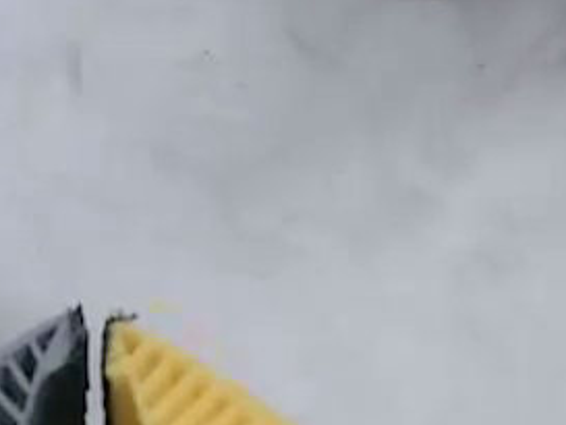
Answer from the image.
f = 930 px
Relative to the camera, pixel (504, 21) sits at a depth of 7in.
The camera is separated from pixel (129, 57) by 7in.
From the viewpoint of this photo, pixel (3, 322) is 7in away.
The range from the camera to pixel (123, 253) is 7in.
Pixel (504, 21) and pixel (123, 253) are 3in apart.
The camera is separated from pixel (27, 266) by 7in.
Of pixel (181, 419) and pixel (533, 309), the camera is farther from pixel (533, 309).
